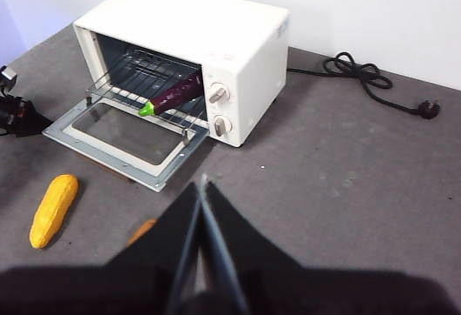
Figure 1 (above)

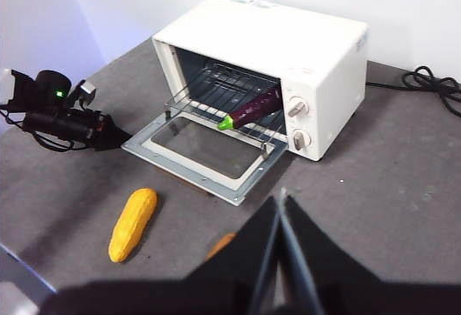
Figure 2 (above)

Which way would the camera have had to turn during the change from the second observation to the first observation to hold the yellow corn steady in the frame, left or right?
left
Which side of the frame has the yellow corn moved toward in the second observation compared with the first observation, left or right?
right
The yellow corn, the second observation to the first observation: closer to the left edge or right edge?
left edge
